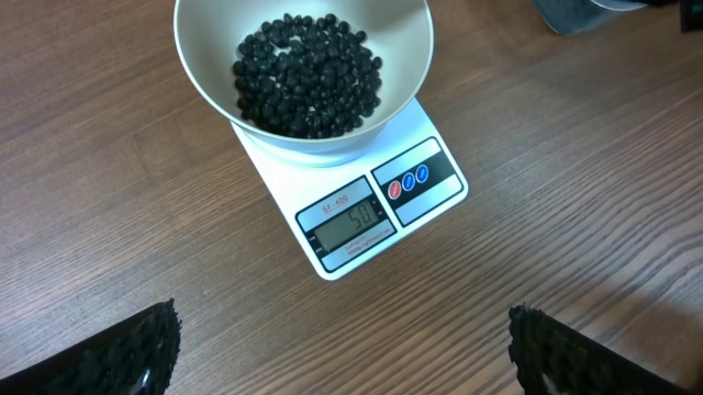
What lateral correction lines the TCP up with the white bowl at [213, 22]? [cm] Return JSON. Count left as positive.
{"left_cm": 10.0}
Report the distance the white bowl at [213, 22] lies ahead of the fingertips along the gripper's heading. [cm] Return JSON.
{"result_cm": 21.4}
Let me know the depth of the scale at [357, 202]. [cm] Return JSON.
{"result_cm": 29.4}
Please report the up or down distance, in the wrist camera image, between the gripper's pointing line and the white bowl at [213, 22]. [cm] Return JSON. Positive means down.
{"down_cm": -7.4}
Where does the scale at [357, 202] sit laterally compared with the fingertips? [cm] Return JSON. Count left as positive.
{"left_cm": -0.4}
